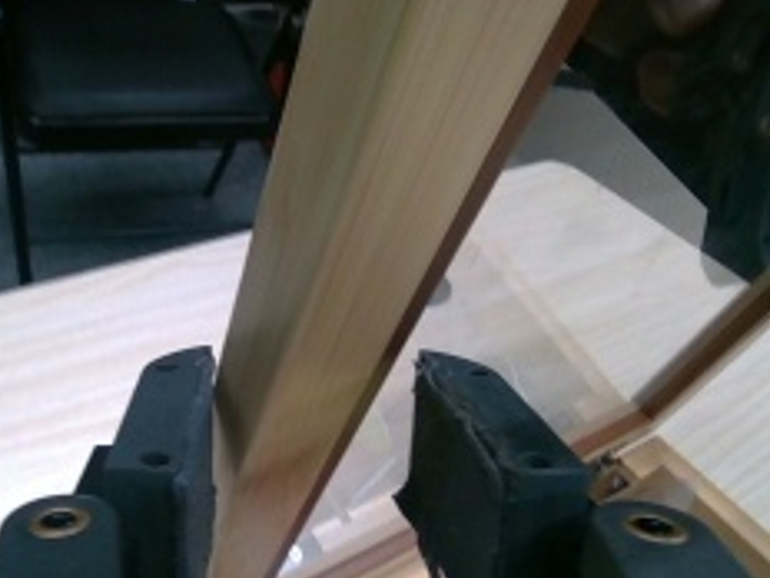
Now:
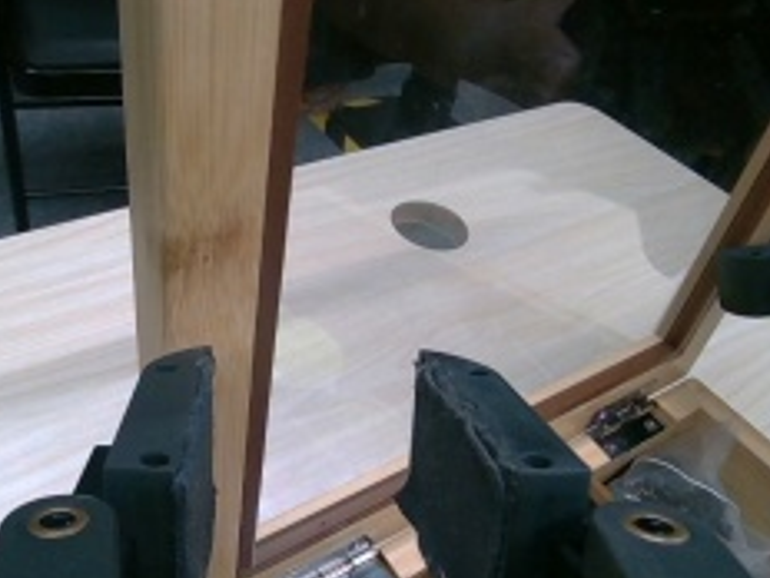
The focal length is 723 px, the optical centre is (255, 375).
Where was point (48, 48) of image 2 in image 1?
[52, 99]
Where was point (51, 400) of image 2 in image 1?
[50, 451]
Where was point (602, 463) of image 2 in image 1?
hidden
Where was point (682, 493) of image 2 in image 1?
hidden
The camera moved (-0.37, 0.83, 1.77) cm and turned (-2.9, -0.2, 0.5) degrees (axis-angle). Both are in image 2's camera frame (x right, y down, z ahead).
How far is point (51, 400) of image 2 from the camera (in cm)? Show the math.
In image 1: (50, 451)
Lens distortion: small
With the camera's turn undone = (50, 451) rotated by (2.9, 0.2, -0.5) degrees = (54, 416)
Shift in y = 416 - 400 = 16 px
Pixels from centre = 416 - 375 = 41 px
Depth = (focal length * move down - pixels from centre * move ahead) / shift = (723 * 0.83 - 41 * 1.77) / 16 = (600.09 - 72.57) / 16 = 527.52 / 16 = 33.0 cm
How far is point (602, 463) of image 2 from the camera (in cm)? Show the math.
In image 1: hidden, so can't triangulate
Estimated depth ~ 24.7 cm
